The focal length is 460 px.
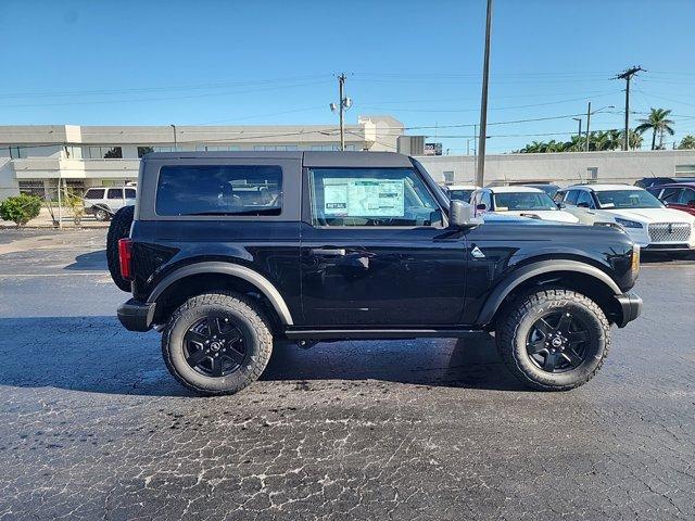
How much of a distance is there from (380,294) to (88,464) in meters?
2.28

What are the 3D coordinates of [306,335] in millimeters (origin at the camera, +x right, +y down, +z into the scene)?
(-334, 619, 3783)

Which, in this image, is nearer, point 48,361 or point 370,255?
point 370,255

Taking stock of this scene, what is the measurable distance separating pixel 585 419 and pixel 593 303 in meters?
0.95

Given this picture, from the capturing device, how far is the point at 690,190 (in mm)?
11875

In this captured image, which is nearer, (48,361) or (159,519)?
(159,519)

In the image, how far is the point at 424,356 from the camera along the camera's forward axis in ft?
15.3

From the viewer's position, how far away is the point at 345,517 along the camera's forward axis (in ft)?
7.80

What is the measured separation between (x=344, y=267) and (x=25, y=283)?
25.6 feet

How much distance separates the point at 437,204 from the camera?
3740 millimetres

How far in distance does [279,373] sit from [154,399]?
3.55ft

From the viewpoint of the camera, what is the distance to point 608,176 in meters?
35.5

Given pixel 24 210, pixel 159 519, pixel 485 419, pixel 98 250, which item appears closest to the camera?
pixel 159 519

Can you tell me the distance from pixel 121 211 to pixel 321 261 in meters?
2.11

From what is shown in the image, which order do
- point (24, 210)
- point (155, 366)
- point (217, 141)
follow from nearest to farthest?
point (155, 366) → point (24, 210) → point (217, 141)

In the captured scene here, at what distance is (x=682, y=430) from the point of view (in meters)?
3.15

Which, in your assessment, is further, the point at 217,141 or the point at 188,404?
the point at 217,141

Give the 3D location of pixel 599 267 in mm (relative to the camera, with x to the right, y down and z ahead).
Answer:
(2059, 58, 3764)

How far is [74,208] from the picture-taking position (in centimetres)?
2195

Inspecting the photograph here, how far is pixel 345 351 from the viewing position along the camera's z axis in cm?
489

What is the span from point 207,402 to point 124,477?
1.01m

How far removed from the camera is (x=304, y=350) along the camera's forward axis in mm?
4992

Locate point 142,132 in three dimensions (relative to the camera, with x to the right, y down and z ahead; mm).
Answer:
(-20361, -12692, 45906)
